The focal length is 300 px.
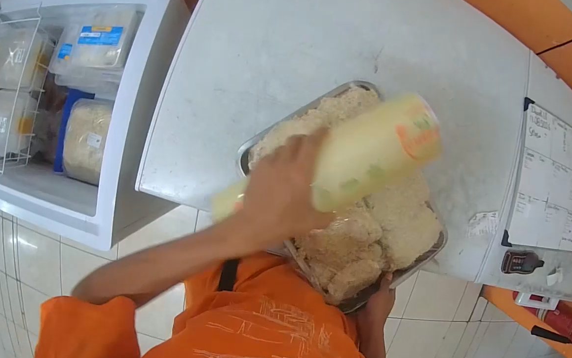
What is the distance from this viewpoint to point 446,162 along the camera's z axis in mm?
595

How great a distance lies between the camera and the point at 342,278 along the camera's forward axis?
526mm

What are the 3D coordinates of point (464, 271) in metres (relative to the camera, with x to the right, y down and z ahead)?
(0.438, 0.221, 0.621)

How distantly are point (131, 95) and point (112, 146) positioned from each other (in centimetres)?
12.0

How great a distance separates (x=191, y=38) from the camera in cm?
53.0

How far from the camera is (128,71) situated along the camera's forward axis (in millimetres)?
589

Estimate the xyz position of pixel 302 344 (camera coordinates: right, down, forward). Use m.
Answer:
(0.017, 0.178, 0.293)

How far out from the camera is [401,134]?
0.339m

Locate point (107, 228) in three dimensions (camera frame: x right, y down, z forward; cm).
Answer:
(-40.3, 10.4, 59.2)

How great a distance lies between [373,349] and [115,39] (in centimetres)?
86.4

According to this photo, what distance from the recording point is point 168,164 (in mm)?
551

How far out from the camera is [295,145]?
0.360 metres

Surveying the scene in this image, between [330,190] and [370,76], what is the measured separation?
320mm

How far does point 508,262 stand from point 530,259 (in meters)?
0.100

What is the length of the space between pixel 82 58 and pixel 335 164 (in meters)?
0.681

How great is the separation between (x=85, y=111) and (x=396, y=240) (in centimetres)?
102.8

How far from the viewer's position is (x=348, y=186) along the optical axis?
362 mm

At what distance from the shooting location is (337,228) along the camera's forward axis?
0.509 metres
